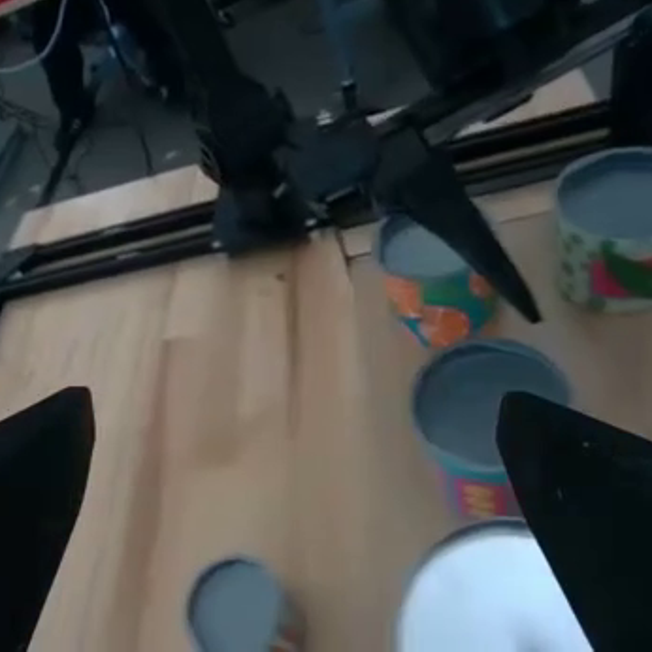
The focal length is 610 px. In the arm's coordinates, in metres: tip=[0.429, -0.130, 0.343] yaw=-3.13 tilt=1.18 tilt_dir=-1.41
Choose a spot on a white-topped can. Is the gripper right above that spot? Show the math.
White-topped can: pixel (498, 586)
Going straight down, the gripper lands at: (405, 622)
Offset right in the image: about 0.028 m
Offset up in the image: about 0.006 m
Image right, in the arm's axes = (cos(yaw), sin(yaw)) = (cos(-3.13), sin(-3.13)) = (-1.000, -0.012)
Image up, in the arm's axes = (-sin(yaw), cos(yaw)) = (0.012, -1.000)
Move = offset right * image right + offset up * image up = 0.028 * (-1.000, -0.012) + 0.006 * (0.012, -1.000) = (-0.028, -0.006) m
Target = tip + move = (0.429, -0.130) + (-0.028, -0.006) = (0.401, -0.136) m
Length of the move = sqrt((-0.028)^2 + (-0.006)^2) = 0.029 m
Lined up (within 0.02 m)? 0.029 >= 0.02, so no
